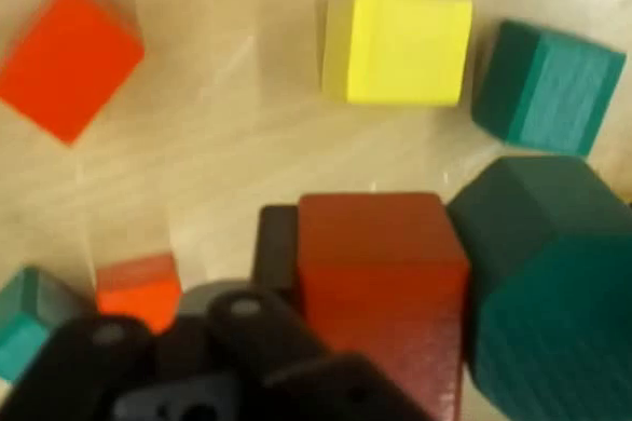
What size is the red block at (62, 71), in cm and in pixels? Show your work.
Physical span ≈ 3.8 cm
Edge pixels: (28, 117), (109, 11)
Span in the image = √((109 − 28)² + (117 − 11)²) = 133 px
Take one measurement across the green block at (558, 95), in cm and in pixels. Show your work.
Physical span ≈ 4.4 cm
Edge pixels: (488, 69), (605, 113)
Span in the image = √((605 − 488)² + (113 − 69)²) = 125 px
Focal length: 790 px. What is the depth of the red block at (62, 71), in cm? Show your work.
Depth = focal length × physical span ÷ span in the image = 790 × 3.8 ÷ 133 = 22.6 cm
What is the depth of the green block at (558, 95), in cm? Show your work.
Depth = focal length × physical span ÷ span in the image = 790 × 4.4 ÷ 125 = 27.8 cm
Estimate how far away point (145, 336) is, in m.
0.11
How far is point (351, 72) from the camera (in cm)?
24.7
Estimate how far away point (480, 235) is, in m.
0.14
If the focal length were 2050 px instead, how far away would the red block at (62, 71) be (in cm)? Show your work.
Depth = focal length × physical span ÷ span in the image = 2050 × 3.8 ÷ 133 = 58.6 cm
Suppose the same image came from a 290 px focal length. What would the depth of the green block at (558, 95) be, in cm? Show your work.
Depth = focal length × physical span ÷ span in the image = 290 × 4.4 ÷ 125 = 10.2 cm
